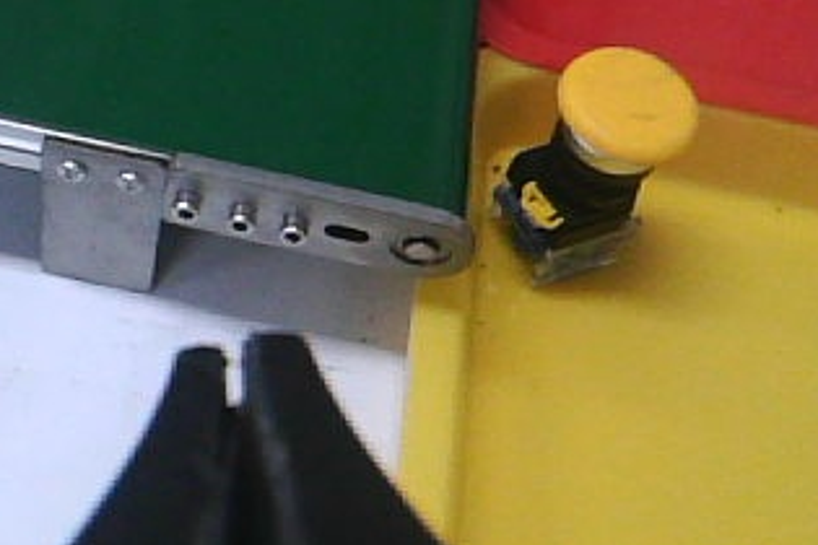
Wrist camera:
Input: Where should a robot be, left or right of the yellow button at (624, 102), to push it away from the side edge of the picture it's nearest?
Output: right
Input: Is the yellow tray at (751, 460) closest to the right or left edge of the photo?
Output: right
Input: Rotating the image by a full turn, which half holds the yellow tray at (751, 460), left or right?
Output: right
